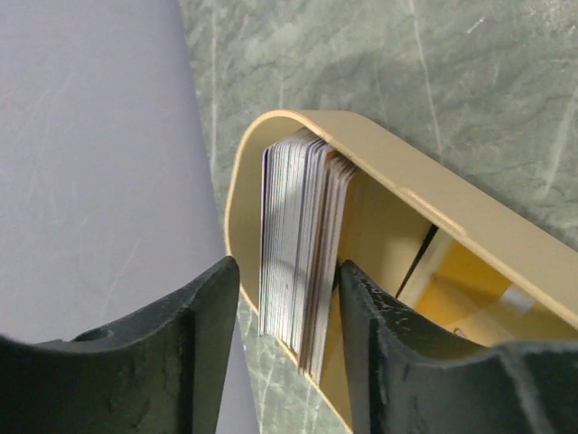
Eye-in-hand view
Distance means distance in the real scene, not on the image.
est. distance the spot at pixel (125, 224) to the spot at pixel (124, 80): 104 millimetres.
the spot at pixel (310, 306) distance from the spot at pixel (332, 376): 38 millimetres.
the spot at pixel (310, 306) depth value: 148 millimetres.
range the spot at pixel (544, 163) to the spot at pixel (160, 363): 125 millimetres.
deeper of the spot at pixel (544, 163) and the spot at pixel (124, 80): The spot at pixel (124, 80).
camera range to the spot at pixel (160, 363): 70 millimetres.
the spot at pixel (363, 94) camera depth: 173 millimetres.
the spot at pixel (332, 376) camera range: 164 millimetres.
